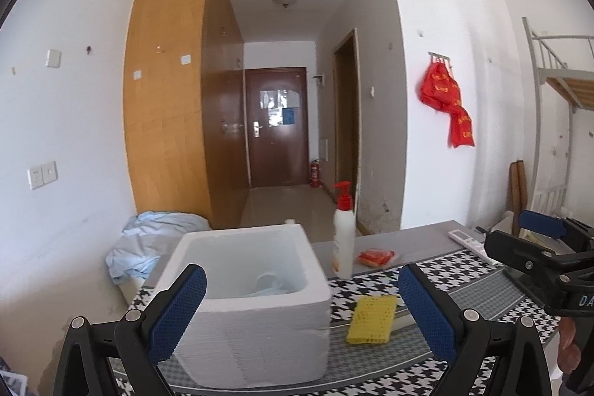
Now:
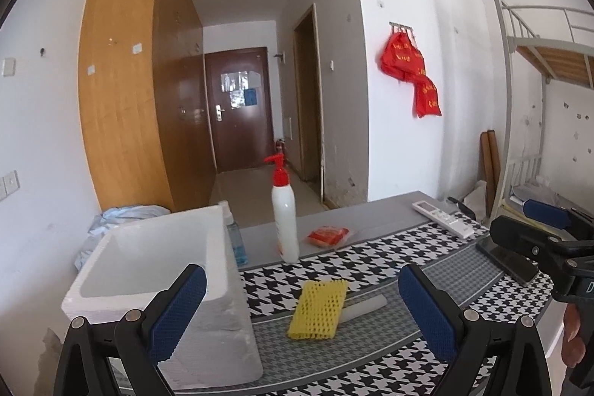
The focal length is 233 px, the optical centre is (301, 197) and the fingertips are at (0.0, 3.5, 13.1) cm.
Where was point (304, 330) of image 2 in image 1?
[361, 335]
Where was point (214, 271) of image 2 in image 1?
[314, 279]
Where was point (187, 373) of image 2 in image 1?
[262, 372]
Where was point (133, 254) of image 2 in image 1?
[216, 260]
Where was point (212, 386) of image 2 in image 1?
[277, 385]
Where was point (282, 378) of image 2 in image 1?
[341, 377]
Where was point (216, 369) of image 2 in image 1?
[291, 367]
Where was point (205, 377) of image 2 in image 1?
[276, 375]
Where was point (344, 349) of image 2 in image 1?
[394, 353]
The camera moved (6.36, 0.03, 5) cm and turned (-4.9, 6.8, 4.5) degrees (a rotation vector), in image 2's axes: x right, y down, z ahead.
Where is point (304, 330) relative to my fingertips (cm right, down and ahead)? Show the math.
Same point in image 1: (361, 335)
Lens distortion: too large to triangulate
Depth ≈ 26.1 cm
Right of the camera ≈ 0.3 cm
Down from the camera ≈ 16.8 cm
Offset = (right, down, depth) - fingertips = (0.3, 16.8, 26.1) - (0.0, 3.5, 13.1) = (0.3, 13.3, 13.0) cm
Between the fingers? no
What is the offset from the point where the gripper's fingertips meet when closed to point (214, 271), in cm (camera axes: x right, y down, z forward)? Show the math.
Same point in image 1: (314, 279)
Lens distortion: too large to triangulate
Depth ≈ 17.2 cm
Right of the camera ≈ -7.0 cm
Down from the camera ≈ 6.0 cm
Offset = (right, down, depth) - fingertips = (-7.0, 6.0, 17.2) - (0.0, 3.5, 13.1) = (-7.0, 2.5, 4.1) cm
Between the fingers? no
